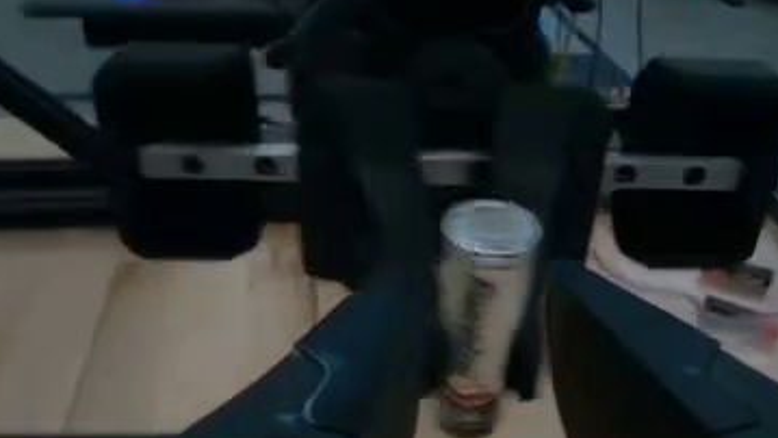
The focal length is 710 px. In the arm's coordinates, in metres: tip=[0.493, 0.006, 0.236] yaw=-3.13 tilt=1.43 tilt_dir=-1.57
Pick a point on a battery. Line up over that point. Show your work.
Battery: pixel (488, 228)
Where the gripper would land: (479, 287)
Error right in the picture ≈ 0.001 m
Error up in the picture ≈ 0.006 m
Picture right, in the arm's axes = (cos(yaw), sin(yaw)) = (cos(-3.13), sin(-3.13)) = (-1.000, -0.012)
Picture up, in the arm's axes = (-sin(yaw), cos(yaw)) = (0.012, -1.000)
Move = error right × picture right + error up × picture up = 0.001 × (-1.000, -0.012) + 0.006 × (0.012, -1.000) = (-0.001, -0.006) m
Target = tip + move = (0.493, 0.006) + (-0.001, -0.006) = (0.492, 0.000) m
Distance to move = √((-0.001)² + (-0.006)²) = 0.006 m
Lined up to begin with (within 0.02 m)? 0.006 < 0.02, so yes
